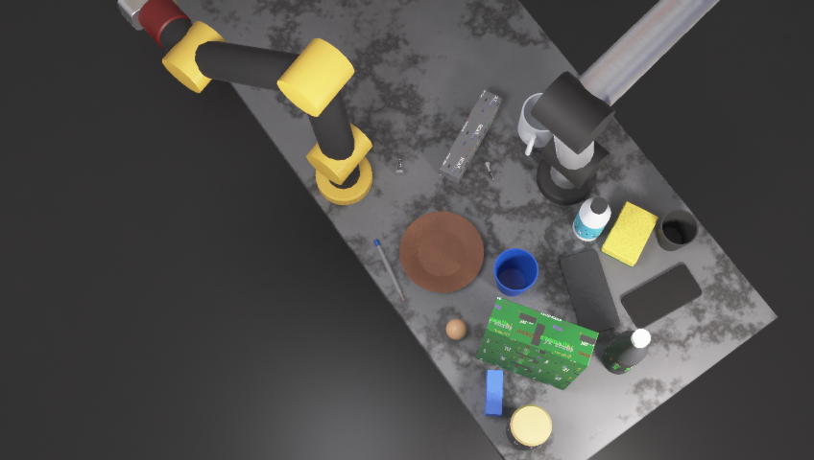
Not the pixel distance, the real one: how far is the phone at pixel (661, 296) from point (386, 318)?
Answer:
3.5 feet
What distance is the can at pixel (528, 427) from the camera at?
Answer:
6.5 feet
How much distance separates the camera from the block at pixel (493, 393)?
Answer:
6.8 feet
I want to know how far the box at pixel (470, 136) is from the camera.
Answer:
7.3 feet
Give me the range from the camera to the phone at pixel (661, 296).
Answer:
7.1 feet
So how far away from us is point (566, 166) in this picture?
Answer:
6.7 feet
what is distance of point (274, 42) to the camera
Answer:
7.6 feet
